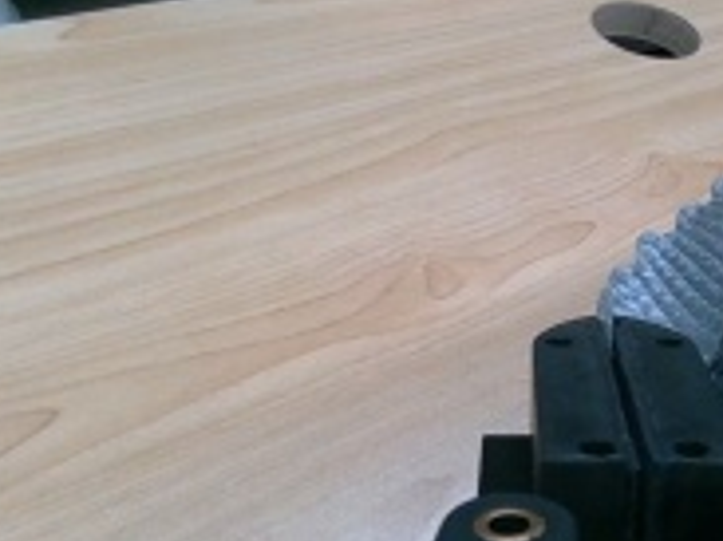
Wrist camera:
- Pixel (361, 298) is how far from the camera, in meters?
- 0.245 meters.
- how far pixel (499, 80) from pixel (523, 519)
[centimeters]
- approx 28.1 centimeters
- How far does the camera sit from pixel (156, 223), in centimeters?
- It's about 26.4 centimeters away.
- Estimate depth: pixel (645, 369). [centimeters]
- The camera is 9.3 centimeters from pixel (645, 369).
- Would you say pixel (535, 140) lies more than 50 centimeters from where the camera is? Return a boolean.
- False
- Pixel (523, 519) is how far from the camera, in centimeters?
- I'd say 7.1 centimeters.
